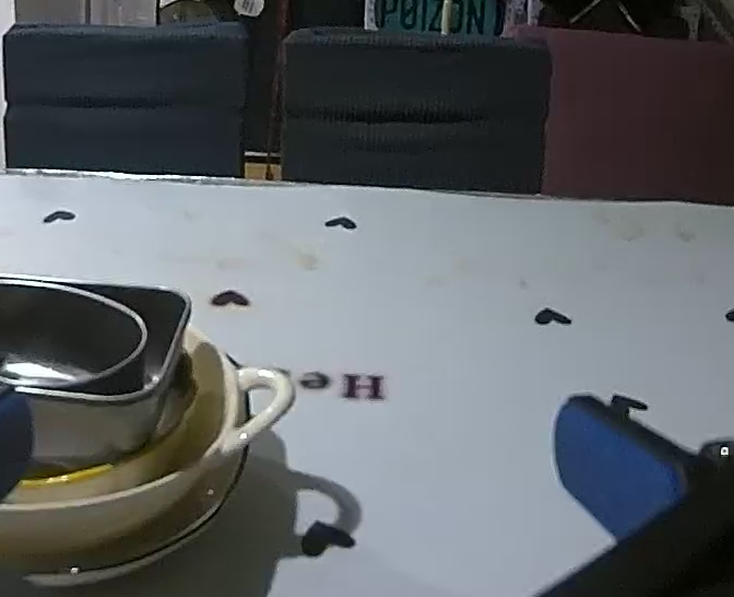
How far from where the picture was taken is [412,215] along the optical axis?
726mm

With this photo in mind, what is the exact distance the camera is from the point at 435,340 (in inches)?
20.87

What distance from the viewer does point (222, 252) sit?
63.3 centimetres

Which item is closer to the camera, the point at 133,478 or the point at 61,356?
the point at 133,478

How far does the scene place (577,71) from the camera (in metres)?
1.86

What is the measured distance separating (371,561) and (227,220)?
1.352ft

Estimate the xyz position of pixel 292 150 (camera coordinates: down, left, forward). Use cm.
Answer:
(-20.2, 10.2, 108.5)

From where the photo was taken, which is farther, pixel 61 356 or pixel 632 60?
pixel 632 60

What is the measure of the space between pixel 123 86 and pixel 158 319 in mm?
799

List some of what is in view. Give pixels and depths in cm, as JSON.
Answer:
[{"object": "table", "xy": [515, 257], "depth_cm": 65.1}, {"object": "green sign", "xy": [431, 11], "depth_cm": 204.9}]

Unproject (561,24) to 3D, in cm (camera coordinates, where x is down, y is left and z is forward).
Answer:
(-70.6, -52.2, 199.2)

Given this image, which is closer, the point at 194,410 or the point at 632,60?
the point at 194,410

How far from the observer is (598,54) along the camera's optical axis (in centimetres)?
185.5

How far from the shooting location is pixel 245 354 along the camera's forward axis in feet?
1.65

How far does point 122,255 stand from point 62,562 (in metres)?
0.35

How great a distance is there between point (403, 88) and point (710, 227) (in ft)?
1.58

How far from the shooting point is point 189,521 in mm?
322

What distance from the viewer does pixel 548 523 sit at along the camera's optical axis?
1.238 ft
